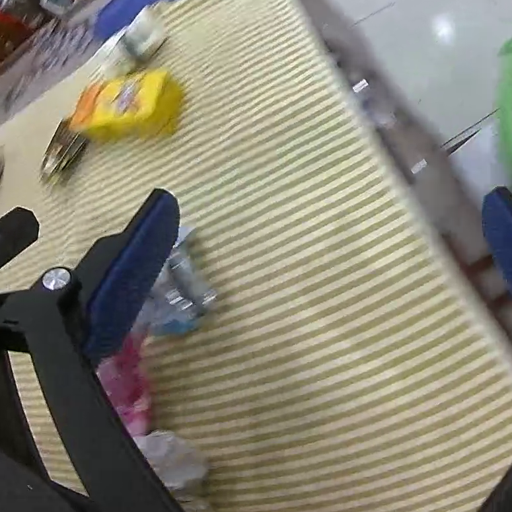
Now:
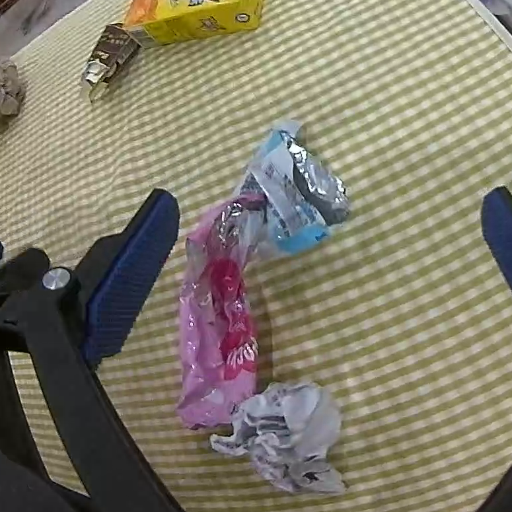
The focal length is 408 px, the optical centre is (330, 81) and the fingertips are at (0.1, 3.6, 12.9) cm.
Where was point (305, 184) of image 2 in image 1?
[180, 283]
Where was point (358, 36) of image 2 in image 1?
[253, 145]
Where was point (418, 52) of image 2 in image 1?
[300, 163]
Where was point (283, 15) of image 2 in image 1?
[196, 121]
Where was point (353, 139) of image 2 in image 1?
[237, 242]
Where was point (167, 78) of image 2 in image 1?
[106, 172]
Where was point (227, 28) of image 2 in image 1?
[149, 132]
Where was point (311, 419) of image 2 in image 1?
[165, 459]
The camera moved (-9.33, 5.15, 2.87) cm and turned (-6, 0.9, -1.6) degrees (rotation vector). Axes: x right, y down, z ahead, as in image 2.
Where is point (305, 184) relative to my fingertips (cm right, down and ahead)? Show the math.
Match in image 1: (180, 283)
Lens distortion: too large to triangulate
Depth by eye ≈ 21.0 cm
Right of the camera ≈ -1.3 cm
Down from the camera ≈ 5.5 cm
From the fingertips = (right, down, depth) - fingertips = (-1.3, 5.5, 21.0) - (0.1, 3.6, 12.9) = (-1.4, 1.9, 8.1) cm
Would the fingertips close on that exact spot? no
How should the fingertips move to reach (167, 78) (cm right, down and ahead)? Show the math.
Match in image 1: (106, 172)
Lens distortion: too large to triangulate
Depth by eye ≈ 34.1 cm
Right of the camera ≈ -14.4 cm
Down from the camera ≈ -0.2 cm
From the fingertips = (right, down, depth) - fingertips = (-14.4, -0.2, 34.1) - (0.1, 3.6, 12.9) = (-14.5, -3.8, 21.2) cm
Would the fingertips close on that exact spot? no
